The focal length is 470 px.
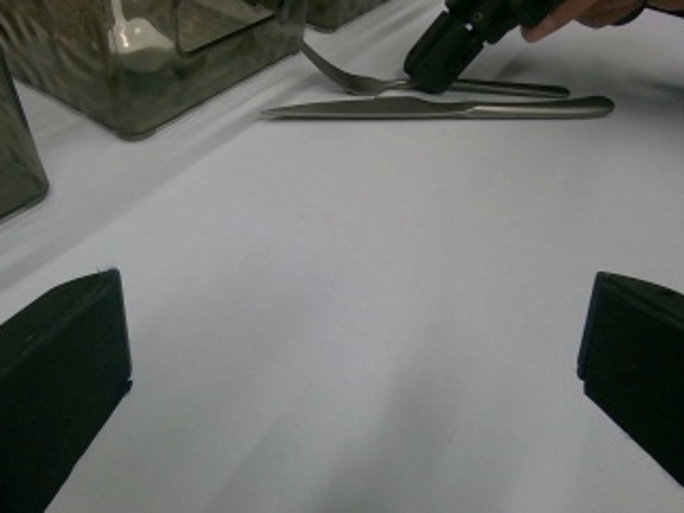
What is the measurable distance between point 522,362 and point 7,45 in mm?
287

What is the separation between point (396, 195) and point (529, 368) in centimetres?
9.9

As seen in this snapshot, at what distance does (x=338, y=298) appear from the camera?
183 millimetres

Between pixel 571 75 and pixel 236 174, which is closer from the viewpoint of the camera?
pixel 236 174

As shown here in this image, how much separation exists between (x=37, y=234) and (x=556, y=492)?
209mm

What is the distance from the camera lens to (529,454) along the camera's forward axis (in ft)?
0.504

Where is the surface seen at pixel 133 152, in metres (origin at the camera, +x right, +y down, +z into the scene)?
(-0.102, -0.051, 0.219)

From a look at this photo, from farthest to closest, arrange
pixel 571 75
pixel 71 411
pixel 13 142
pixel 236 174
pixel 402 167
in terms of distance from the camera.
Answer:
pixel 571 75, pixel 402 167, pixel 236 174, pixel 13 142, pixel 71 411

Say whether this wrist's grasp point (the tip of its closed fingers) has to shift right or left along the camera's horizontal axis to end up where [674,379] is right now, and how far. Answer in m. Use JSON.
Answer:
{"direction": "right", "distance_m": 0.047}

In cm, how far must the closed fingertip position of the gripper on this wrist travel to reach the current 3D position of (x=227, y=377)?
6.6

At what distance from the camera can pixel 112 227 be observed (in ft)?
0.613

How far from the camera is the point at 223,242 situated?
0.192 meters

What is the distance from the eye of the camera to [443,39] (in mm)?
279

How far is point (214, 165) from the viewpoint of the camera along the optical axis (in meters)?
0.222

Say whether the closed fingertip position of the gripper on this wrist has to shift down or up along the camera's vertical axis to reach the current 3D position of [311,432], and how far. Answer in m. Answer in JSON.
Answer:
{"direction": "down", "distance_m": 0.048}

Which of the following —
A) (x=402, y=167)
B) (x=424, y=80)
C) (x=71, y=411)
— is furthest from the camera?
(x=424, y=80)

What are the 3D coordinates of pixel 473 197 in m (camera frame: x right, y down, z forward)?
(0.065, -0.030, 0.238)

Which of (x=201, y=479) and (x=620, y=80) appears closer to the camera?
(x=201, y=479)

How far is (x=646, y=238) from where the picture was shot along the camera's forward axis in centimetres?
23.8

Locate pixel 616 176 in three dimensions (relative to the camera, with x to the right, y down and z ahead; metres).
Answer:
(0.154, -0.045, 0.270)

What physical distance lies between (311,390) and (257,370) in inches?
0.76

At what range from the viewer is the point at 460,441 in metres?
0.152

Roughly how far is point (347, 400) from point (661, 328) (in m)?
0.102

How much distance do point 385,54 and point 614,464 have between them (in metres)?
0.278

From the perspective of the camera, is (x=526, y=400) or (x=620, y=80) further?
(x=620, y=80)

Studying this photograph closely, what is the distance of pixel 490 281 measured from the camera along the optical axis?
0.202 metres

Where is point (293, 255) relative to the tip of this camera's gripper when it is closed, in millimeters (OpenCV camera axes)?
(-23, -8, 79)
